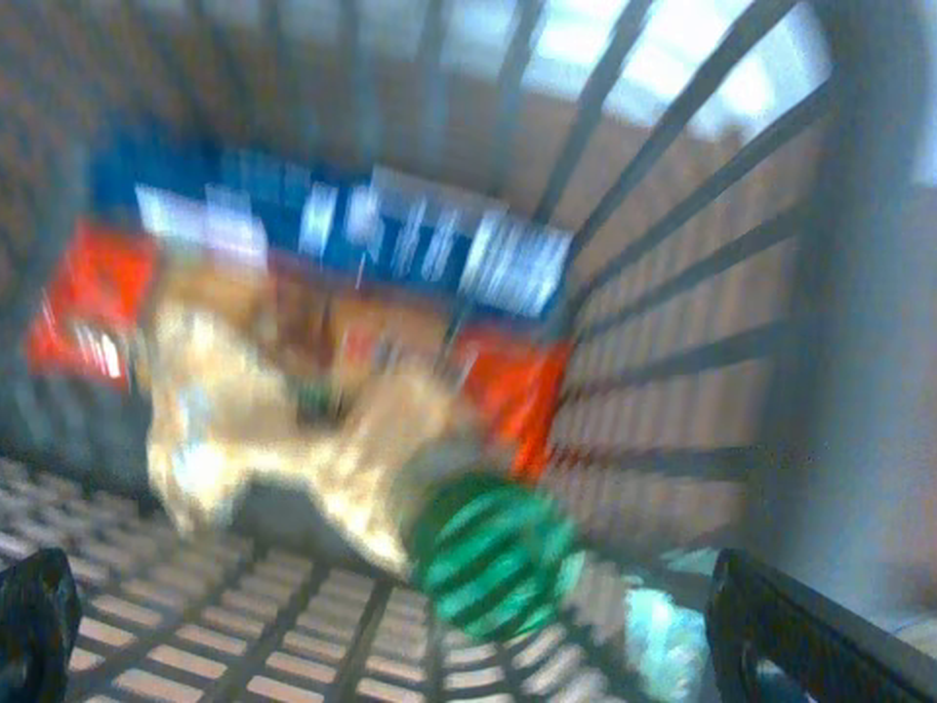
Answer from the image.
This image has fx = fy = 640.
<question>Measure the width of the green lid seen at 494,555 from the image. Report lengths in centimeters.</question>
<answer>about 6.9 cm</answer>
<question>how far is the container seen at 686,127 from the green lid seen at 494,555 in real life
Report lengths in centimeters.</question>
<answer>about 18.5 cm</answer>
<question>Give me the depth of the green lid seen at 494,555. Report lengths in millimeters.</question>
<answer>about 266 mm</answer>
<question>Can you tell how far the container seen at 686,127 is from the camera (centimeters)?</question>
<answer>about 23.5 cm</answer>
